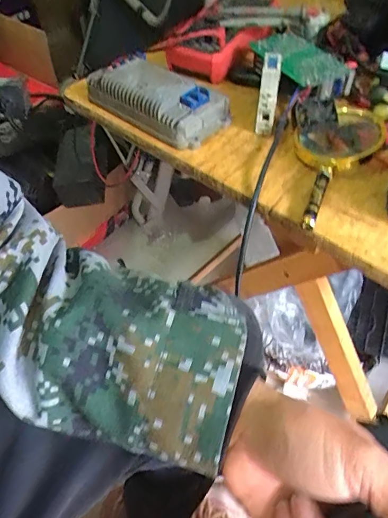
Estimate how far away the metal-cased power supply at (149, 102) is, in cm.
48.1
